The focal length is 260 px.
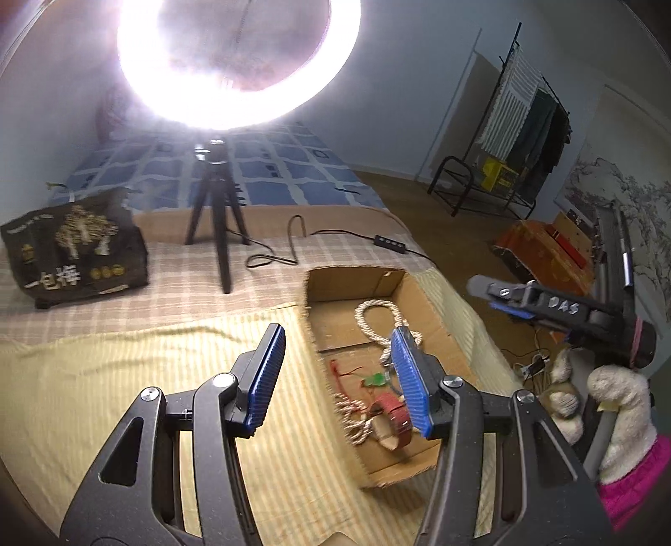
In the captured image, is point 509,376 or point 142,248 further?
point 509,376

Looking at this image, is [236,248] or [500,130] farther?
[500,130]

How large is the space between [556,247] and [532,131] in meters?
1.036

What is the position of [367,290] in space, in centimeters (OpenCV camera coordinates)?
(4.6, 3.8, 38.3)

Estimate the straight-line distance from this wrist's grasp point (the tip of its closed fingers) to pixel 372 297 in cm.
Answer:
27.3

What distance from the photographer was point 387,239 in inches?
20.98

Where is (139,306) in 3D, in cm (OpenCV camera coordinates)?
(-26.1, 5.6, 26.9)

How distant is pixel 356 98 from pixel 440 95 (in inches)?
28.23

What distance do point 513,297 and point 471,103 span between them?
7.523ft

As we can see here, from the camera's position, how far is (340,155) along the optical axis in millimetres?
1725

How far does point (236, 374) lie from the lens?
0.270 feet

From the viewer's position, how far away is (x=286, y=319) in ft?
1.096

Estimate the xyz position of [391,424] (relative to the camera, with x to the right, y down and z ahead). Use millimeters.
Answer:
(60, 174, 241)

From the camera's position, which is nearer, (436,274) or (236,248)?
(236,248)

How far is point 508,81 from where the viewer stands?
116.3cm

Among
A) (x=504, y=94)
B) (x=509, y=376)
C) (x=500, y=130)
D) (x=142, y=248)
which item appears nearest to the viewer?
(x=142, y=248)

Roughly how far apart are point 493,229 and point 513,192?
53.7 centimetres

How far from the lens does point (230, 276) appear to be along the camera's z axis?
347 millimetres

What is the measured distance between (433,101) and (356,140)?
71.2 centimetres

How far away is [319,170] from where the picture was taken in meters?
0.808

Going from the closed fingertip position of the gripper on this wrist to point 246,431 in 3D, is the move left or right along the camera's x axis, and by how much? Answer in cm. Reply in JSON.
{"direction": "left", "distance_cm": 2.6}

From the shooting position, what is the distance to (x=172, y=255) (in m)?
0.351

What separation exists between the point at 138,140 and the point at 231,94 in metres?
0.815

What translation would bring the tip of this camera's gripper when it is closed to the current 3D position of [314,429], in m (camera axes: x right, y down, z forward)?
(-0.022, 0.138, 0.103)

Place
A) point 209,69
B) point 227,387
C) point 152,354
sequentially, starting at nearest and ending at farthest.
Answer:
point 227,387, point 209,69, point 152,354

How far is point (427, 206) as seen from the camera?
1.748 m

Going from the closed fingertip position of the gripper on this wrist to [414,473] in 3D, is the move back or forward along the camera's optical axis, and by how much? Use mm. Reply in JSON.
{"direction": "forward", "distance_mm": 33}
